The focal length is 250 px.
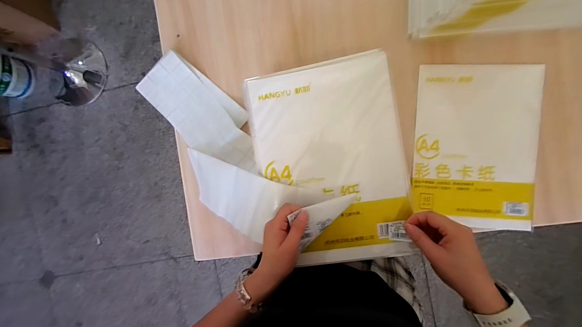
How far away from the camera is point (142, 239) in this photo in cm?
137.7

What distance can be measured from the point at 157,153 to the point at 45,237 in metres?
0.752

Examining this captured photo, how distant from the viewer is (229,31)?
1.663ft

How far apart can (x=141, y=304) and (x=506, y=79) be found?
1754 millimetres

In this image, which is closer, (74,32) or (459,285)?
(459,285)

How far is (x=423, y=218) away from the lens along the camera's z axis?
33.7cm

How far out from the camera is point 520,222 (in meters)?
0.452

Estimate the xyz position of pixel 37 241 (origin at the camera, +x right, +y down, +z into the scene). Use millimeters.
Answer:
(-1395, 429, 1385)

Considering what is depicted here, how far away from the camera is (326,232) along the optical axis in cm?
38.7

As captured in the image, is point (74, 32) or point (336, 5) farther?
point (74, 32)

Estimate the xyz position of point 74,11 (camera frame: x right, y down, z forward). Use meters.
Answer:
(-1.135, -0.798, 1.316)

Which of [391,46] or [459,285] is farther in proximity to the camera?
[391,46]

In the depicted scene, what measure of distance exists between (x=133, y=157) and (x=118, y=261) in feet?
1.905

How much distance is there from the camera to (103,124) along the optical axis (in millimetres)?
1398

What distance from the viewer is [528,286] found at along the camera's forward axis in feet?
3.678

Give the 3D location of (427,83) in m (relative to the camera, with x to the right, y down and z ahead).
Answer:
(0.250, -0.146, 0.461)

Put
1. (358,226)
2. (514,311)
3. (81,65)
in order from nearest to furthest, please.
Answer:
(514,311), (358,226), (81,65)

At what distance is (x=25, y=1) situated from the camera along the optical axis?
4.030 feet

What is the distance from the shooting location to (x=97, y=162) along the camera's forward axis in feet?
4.424

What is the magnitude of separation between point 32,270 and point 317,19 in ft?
6.662

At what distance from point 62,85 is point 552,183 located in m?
2.023

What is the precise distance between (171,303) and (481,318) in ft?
4.981

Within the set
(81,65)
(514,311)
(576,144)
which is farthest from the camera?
(81,65)
